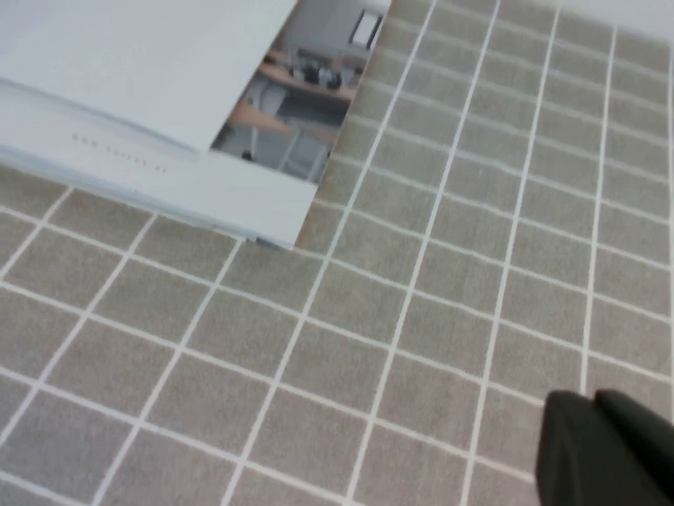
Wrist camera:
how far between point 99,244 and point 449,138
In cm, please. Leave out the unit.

22.7

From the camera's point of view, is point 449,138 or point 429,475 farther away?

point 449,138

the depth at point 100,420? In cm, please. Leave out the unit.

27.7

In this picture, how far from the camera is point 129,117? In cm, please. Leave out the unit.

35.9

